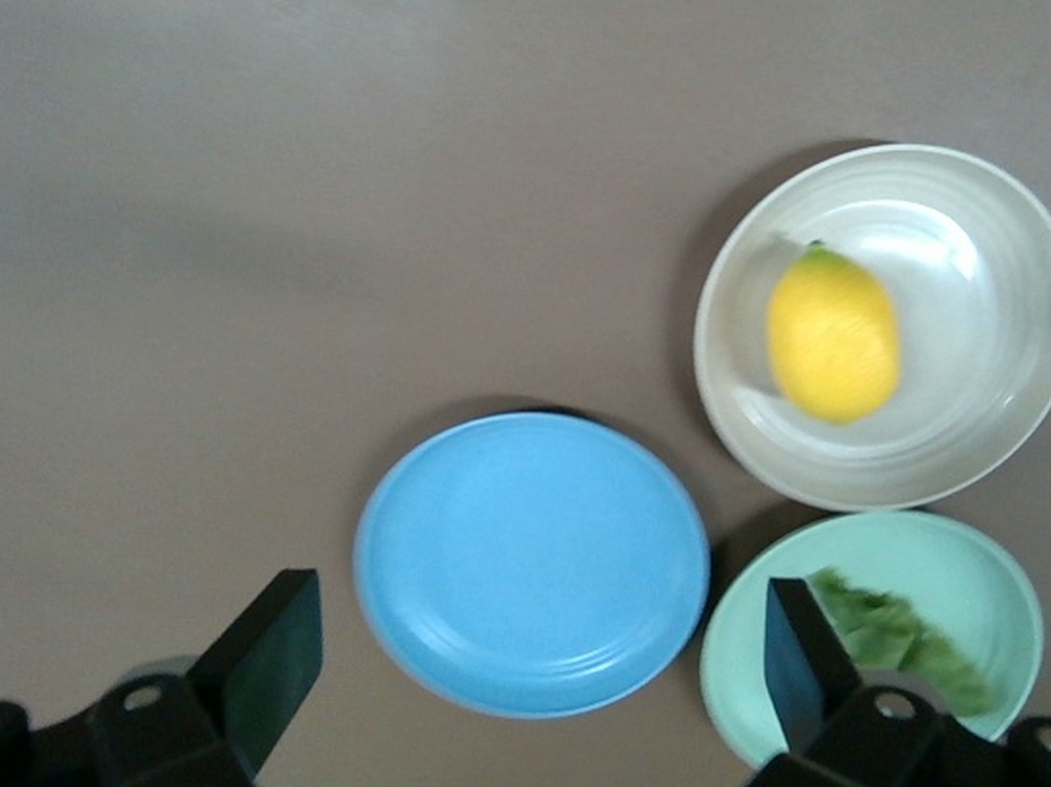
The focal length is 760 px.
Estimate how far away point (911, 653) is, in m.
0.45
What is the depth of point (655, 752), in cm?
49.0
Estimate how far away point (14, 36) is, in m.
0.38
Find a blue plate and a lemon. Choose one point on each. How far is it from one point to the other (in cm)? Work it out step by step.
Blue plate: at (532, 547), depth ≈ 44.4 cm
Lemon: at (835, 358), depth ≈ 35.2 cm
Difference in the image plane ≈ 18.8 cm
Depth difference = 44.4 - 35.2 = 9.2 cm
Distance = √(difference in the image plane² + depth difference²) = √(18.8² + 9.2²) = 20.9 cm
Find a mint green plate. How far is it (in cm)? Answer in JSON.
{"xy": [962, 580], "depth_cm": 43.9}
